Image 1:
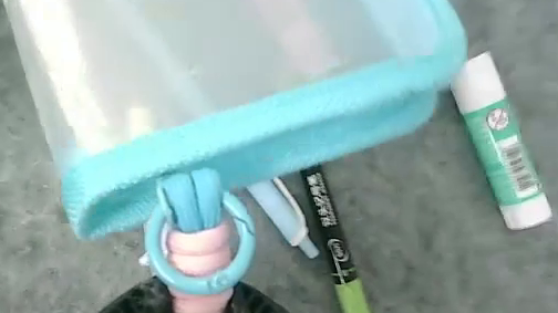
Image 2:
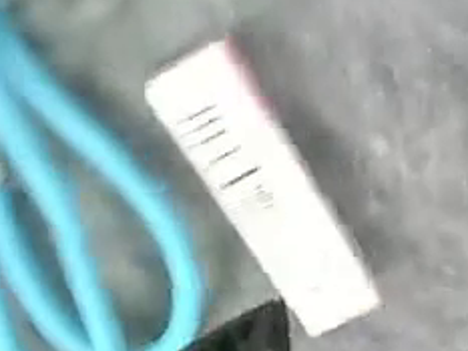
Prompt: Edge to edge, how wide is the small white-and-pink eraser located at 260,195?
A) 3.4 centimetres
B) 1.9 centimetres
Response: B

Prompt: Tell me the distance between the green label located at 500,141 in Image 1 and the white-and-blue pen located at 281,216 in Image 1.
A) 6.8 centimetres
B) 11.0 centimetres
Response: B

